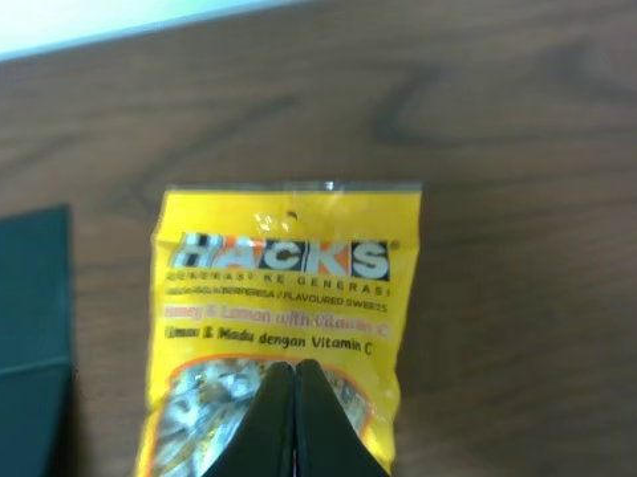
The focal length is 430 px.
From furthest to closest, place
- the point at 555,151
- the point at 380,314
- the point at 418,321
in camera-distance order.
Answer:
the point at 555,151, the point at 418,321, the point at 380,314

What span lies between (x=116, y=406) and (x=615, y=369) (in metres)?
0.208

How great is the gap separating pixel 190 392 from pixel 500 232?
0.150m

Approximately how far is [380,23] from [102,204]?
0.179m

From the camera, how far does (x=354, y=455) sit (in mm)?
62

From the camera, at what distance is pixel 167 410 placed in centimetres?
14.8

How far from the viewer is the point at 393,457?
161mm

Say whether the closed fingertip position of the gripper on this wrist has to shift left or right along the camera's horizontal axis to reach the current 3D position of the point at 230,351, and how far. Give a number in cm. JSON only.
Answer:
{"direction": "left", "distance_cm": 2.5}

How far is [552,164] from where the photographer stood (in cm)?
21.2

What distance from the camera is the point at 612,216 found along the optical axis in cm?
20.3

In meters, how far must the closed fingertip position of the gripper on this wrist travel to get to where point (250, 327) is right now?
0.066

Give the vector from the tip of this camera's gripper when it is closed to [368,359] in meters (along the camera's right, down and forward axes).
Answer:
(0.025, 0.010, 0.065)

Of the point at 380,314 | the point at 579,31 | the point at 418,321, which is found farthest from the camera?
the point at 579,31

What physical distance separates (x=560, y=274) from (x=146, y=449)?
0.182 metres

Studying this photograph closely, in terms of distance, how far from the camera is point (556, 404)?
0.587ft

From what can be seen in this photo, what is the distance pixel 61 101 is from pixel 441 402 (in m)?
0.245

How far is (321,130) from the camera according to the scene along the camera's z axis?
0.220 m

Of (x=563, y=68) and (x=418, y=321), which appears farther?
(x=563, y=68)

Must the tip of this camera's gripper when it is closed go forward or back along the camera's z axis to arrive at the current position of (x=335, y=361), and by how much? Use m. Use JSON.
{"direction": "forward", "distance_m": 0.062}

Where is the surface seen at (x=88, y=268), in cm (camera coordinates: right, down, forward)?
(-11.0, 1.4, 19.8)

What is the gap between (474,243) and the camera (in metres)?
0.200

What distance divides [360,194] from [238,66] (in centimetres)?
10.7

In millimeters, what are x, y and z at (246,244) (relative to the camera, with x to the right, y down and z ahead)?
(-30, 2, 174)

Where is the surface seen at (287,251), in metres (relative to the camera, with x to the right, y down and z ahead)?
(-0.013, 0.005, 0.172)

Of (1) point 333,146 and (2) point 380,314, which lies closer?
(2) point 380,314

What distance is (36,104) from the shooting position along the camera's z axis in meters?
0.228

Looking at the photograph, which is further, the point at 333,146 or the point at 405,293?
the point at 333,146
